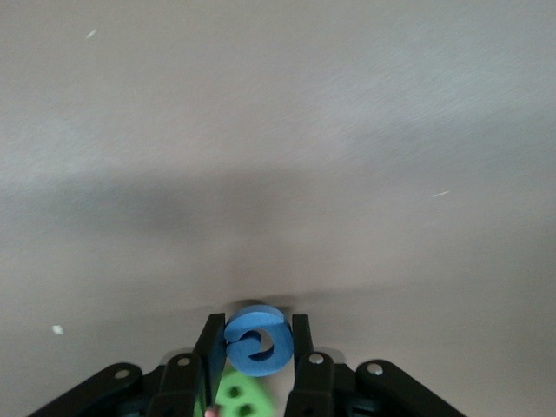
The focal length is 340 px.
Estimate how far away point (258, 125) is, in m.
0.156
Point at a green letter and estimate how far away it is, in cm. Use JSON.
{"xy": [239, 397], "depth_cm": 16.8}
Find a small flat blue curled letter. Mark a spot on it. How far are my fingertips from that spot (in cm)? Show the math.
Where the fingertips would meet: pixel (257, 332), depth ≈ 16.4 cm
Small flat blue curled letter: pixel (257, 340), depth ≈ 14.6 cm
Forward = object depth − fingertip depth = 14.6 − 16.4 = -1.8 cm
Right of the fingertips ≈ 0.1 cm
Down from the fingertips ≈ -0.3 cm
Total distance = √(forward² + right² + down²) = √((-1.8)² + 0.1² + (-0.3)²) = 1.8 cm
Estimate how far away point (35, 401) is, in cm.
17.8
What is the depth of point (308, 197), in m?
0.160
